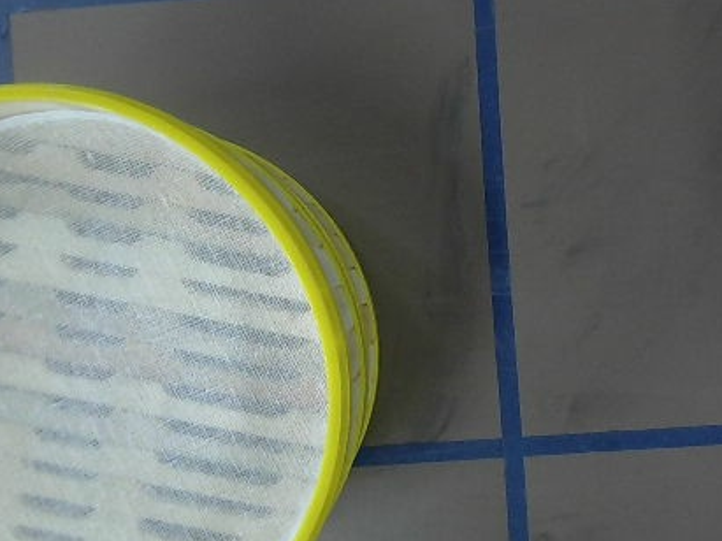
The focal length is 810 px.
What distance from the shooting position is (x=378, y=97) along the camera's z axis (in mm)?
405

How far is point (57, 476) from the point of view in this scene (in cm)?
33.5

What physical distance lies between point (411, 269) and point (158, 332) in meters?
0.130

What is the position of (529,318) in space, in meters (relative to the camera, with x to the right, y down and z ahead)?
(0.083, 0.024, 0.396)

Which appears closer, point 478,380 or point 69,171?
point 69,171

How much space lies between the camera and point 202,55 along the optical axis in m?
0.417

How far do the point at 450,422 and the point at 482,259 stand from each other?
3.28 inches

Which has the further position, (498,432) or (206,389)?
(498,432)

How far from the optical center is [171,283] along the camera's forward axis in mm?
330

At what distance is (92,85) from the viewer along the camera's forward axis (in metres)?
0.425

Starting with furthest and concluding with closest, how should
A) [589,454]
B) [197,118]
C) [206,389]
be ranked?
[197,118]
[589,454]
[206,389]

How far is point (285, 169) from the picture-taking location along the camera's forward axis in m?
0.412

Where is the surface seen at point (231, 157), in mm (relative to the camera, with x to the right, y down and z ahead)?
(-45, -40, 294)

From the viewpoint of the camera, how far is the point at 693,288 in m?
0.385

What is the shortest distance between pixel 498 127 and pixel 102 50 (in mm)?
201

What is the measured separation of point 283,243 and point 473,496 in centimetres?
18.8

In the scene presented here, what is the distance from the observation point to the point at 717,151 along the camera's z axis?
0.383 meters

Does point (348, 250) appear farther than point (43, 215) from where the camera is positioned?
Yes

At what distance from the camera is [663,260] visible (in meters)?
0.387

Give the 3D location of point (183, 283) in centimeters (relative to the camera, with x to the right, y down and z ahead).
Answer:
(-6.9, 0.5, 32.9)

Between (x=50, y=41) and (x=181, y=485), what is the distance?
0.238 metres

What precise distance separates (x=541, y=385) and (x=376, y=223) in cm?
11.5

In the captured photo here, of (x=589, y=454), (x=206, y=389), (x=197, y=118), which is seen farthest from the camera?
(x=197, y=118)
